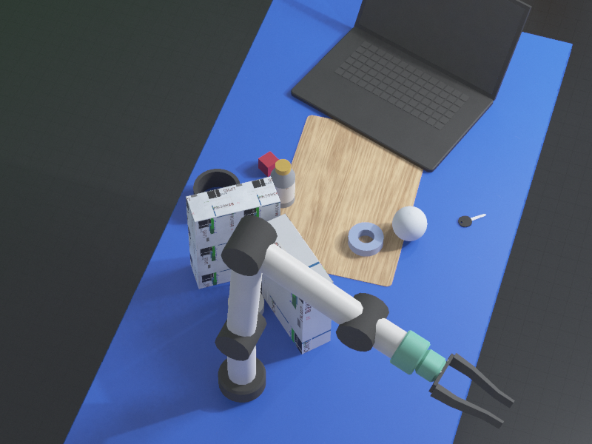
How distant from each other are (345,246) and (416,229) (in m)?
0.141

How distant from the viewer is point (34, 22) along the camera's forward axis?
4.606m

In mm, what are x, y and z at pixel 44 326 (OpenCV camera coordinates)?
(-638, 266, 3965)

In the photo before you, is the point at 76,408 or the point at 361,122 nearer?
the point at 361,122

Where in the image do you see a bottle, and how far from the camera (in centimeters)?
(284, 182), 298.2 centimeters

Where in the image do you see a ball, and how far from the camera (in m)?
(409, 223), 2.948 m

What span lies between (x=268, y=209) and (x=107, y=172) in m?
1.550

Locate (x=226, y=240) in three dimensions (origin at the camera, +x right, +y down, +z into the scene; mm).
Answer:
(-127, 34, 2830)

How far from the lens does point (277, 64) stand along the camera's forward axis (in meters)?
3.272

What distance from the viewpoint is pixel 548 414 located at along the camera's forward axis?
383.1cm

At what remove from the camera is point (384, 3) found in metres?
3.268

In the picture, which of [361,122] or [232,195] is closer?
[232,195]

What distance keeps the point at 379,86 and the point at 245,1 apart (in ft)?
5.021

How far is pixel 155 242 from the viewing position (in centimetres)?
412.9

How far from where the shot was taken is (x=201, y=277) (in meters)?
2.896

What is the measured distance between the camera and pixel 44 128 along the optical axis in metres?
4.361

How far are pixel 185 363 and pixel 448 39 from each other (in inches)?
35.52

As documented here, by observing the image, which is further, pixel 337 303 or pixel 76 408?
pixel 76 408

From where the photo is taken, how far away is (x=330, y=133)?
10.359 ft
